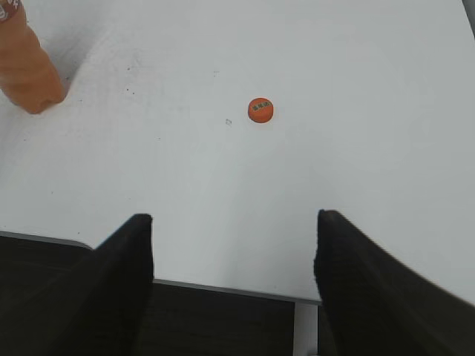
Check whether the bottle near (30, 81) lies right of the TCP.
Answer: nope
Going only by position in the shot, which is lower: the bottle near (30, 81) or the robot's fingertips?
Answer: In the shot, the robot's fingertips appear lower than the bottle near (30, 81).
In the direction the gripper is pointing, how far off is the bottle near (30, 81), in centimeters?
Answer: Around 29.1 cm to go.
